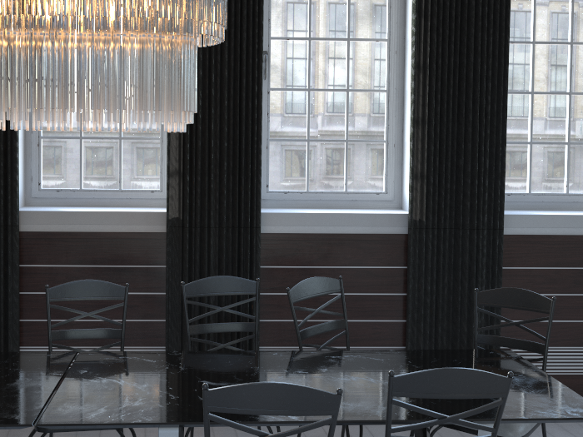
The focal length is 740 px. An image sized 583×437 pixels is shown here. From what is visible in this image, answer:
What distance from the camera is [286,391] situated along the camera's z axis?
2155 millimetres

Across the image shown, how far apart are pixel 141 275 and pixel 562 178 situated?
2.97 metres

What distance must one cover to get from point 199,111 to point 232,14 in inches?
24.9

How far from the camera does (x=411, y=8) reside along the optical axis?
16.0ft

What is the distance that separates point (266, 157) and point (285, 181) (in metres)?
0.22

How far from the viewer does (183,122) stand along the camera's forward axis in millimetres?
2809

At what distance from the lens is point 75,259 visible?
4615 mm

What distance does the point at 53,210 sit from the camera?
463 cm

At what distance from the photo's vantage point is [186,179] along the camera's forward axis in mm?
4552

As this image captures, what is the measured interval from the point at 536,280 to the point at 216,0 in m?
3.15

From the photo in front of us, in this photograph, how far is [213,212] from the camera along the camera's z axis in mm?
4603

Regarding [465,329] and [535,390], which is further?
[465,329]

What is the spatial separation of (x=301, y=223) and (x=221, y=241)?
1.72 feet

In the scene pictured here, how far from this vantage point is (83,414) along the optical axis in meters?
2.56

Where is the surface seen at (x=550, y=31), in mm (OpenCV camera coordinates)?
(1786, -1294, 5141)

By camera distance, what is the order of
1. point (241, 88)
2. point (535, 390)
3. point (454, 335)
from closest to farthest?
point (535, 390), point (241, 88), point (454, 335)

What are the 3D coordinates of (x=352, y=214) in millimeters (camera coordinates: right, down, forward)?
(389, -28, 4761)

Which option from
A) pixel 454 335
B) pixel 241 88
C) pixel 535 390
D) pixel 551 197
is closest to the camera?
pixel 535 390

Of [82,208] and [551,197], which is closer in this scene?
[82,208]

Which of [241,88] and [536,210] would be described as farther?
[536,210]

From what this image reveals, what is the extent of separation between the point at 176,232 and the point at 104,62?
82.1 inches

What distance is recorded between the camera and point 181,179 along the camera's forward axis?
4.56 m

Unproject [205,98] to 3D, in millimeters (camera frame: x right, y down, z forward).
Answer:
(-535, -745, 4529)
